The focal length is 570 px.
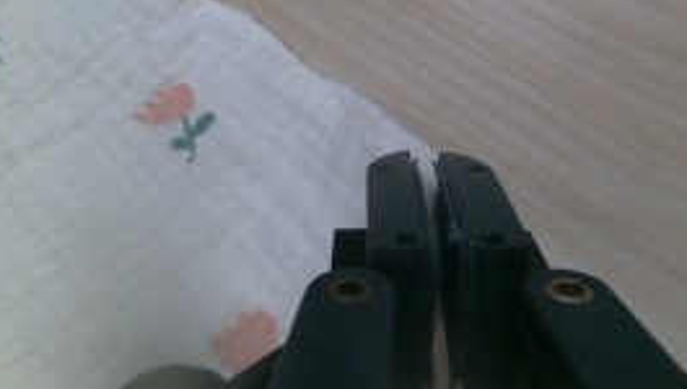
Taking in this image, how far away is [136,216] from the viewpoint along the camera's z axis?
143mm

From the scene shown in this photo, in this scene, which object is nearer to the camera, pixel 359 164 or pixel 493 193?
pixel 493 193

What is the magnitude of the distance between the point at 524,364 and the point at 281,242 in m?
0.071

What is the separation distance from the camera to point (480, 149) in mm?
135

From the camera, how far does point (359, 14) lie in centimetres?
16.7

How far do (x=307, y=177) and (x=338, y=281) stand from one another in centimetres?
7.1

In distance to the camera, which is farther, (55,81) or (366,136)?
(55,81)

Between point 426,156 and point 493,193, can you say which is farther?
point 426,156

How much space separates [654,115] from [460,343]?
0.287 ft

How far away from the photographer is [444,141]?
0.454 ft

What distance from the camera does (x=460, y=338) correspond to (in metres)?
0.078

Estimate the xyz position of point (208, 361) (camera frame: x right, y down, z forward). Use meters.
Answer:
(-0.025, 0.032, 0.110)

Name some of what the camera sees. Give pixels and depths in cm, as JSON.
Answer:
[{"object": "cloth", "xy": [22, 177], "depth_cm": 15.8}]

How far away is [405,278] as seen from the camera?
0.076 meters

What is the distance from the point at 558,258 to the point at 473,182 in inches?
1.55

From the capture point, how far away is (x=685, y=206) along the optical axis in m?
0.118

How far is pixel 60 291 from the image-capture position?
0.447ft

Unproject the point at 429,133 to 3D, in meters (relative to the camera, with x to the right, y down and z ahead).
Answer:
(0.022, -0.015, 0.140)
